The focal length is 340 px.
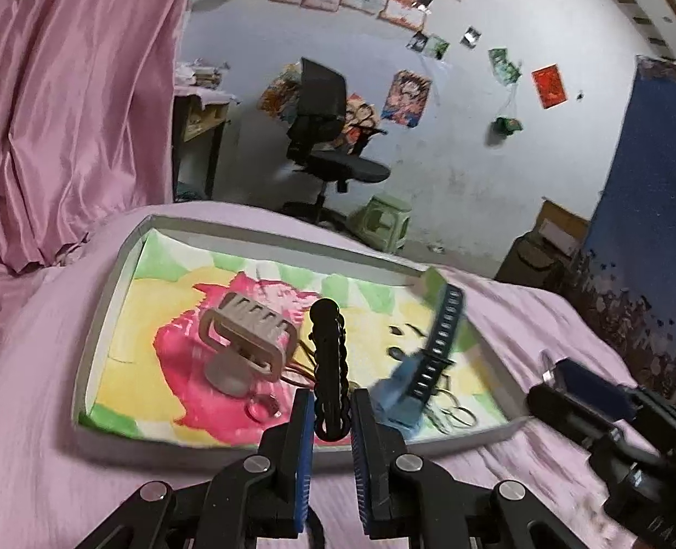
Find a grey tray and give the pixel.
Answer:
[106, 315]

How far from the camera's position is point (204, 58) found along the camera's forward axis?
1552 mm

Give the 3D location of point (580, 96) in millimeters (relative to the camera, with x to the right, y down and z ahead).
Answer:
(2028, -1577, 2001)

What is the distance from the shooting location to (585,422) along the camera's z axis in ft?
0.35

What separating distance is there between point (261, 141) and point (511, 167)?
5.910ft

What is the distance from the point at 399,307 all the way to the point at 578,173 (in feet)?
9.89

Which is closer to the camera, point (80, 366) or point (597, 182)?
point (80, 366)

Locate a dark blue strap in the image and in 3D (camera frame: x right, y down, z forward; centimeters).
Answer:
(438, 348), at (6.3, 4.5, 20.0)

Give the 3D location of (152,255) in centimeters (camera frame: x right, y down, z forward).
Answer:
(-17.4, -2.2, 28.4)

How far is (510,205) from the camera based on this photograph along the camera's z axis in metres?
2.41

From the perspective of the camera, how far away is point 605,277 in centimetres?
105.6

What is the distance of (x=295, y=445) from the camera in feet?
0.27

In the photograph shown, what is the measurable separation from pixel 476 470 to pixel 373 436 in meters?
0.19

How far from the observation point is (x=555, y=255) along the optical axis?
138.5 centimetres

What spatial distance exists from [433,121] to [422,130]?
0.10 metres

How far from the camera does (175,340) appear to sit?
0.725 feet

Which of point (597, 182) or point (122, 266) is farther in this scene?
point (597, 182)

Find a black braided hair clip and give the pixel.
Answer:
(329, 348)

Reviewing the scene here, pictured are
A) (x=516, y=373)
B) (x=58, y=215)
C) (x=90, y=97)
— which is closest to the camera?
(x=516, y=373)

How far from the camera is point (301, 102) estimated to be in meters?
1.47
